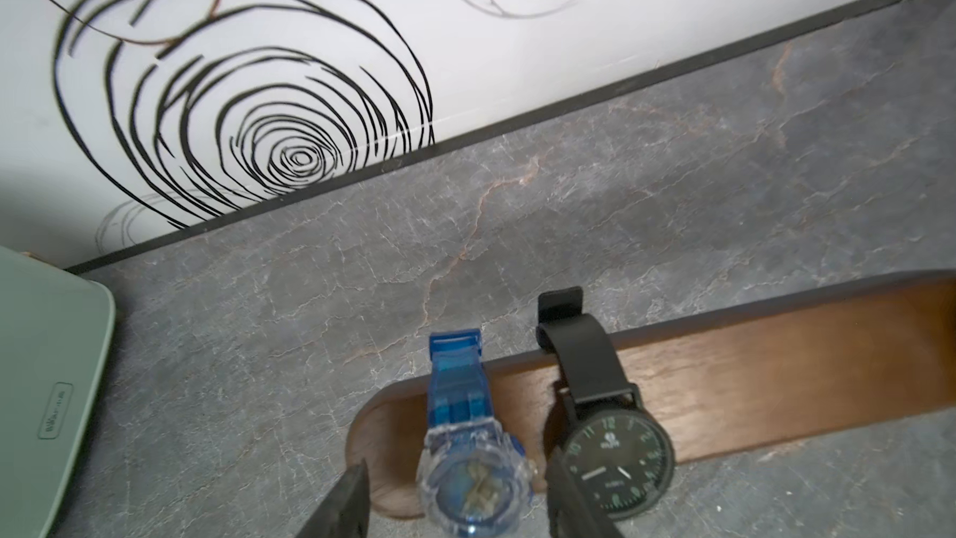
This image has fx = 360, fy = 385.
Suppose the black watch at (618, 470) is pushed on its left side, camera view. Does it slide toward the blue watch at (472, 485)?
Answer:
No.
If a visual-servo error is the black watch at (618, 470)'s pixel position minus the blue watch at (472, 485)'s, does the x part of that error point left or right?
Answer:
Right.
